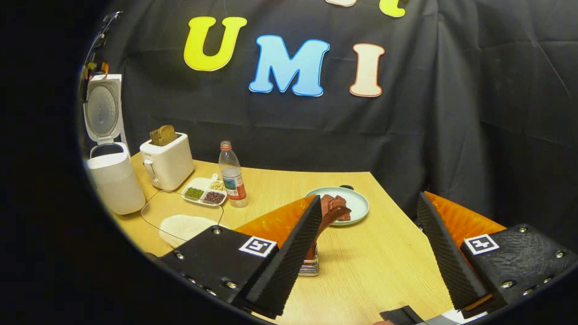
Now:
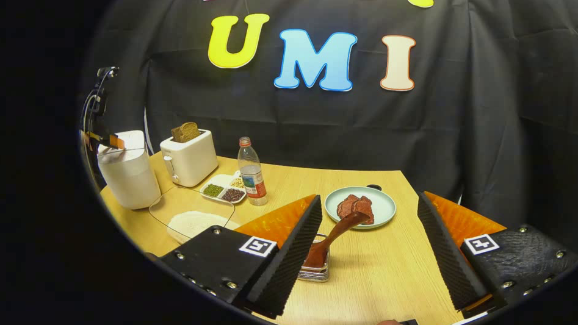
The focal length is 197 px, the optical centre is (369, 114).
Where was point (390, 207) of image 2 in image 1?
[364, 205]
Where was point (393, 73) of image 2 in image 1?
[362, 80]
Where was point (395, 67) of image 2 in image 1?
[365, 74]
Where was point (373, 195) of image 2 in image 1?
[347, 194]
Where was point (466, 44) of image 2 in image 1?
[432, 54]
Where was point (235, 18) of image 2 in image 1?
[213, 20]
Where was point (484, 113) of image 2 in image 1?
[447, 118]
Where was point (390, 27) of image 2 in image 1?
[362, 35]
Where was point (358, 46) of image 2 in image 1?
[330, 53]
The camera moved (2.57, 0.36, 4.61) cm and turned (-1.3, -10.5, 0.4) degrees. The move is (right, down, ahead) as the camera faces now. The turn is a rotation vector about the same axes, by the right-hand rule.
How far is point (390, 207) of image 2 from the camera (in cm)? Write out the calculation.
Match in image 1: (364, 205)
Lens distortion: too large to triangulate
Depth ≈ 49.1 cm
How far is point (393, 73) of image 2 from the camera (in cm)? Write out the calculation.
Match in image 1: (362, 80)
Lens distortion: too large to triangulate
Depth ≈ 88.0 cm
